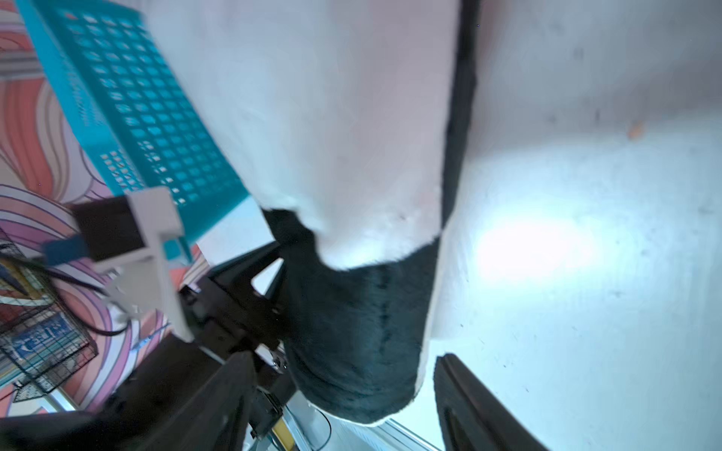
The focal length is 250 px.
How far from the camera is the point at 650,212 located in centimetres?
10.3

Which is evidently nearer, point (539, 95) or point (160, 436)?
point (160, 436)

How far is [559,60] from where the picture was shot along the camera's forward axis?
0.101 m

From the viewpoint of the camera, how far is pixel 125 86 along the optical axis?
0.233 metres

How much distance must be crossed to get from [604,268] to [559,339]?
5.4 centimetres

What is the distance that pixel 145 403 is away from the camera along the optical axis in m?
0.155

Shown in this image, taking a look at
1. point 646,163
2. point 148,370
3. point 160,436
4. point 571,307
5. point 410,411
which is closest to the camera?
point 160,436

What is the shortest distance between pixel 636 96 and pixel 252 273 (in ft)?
0.754

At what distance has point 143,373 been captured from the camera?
164 mm

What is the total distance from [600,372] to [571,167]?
0.117 metres

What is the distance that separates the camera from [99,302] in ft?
1.834

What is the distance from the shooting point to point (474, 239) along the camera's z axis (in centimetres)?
15.9

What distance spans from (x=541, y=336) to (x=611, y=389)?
40mm

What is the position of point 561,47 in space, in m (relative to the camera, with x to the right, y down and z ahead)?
(0.082, -0.065, 0.099)

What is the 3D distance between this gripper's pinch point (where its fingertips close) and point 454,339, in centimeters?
14.7

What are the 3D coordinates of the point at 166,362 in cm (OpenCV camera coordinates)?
(-12.4, 8.5, 16.7)

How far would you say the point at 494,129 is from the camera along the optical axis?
0.125 meters

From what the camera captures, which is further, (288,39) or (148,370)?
(148,370)

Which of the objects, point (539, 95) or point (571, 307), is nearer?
point (539, 95)

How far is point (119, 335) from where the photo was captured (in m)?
0.589

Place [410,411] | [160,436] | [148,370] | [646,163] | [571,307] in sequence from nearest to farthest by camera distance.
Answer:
[160,436] < [646,163] < [571,307] < [148,370] < [410,411]

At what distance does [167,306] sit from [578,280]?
24.1 cm

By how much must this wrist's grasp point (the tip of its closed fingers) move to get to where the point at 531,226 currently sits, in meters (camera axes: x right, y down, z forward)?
(0.094, -0.050, 0.039)

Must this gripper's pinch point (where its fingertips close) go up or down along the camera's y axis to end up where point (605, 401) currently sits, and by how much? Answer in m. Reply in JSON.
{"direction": "down", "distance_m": 0.047}

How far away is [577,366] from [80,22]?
0.442 m

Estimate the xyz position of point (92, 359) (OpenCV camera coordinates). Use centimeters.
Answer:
(-58.1, 27.9, 55.9)

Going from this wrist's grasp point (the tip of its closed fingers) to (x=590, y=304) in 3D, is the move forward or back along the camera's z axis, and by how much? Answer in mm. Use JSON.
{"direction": "forward", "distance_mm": 38}
